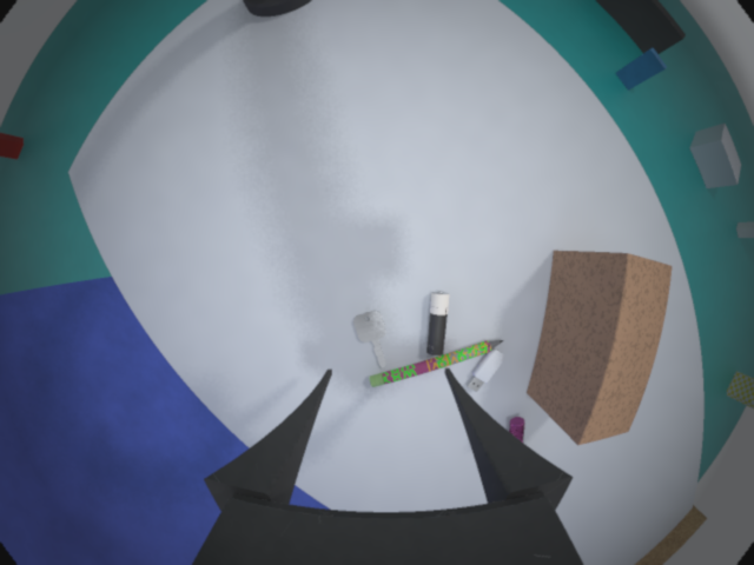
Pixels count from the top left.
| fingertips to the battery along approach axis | 5.0 cm. |
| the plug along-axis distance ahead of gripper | 5.5 cm. |
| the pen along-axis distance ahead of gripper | 5.3 cm. |
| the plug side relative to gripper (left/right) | Right. |
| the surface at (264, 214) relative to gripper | Left: 10.3 cm, up: 10.2 cm, forward: 6.4 cm. |
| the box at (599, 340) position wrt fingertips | Right: 14.7 cm, up: 1.8 cm, back: 1.1 cm. |
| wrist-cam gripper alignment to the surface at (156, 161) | Left: 23.7 cm, up: 17.1 cm. |
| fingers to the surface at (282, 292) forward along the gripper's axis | 6.1 cm. |
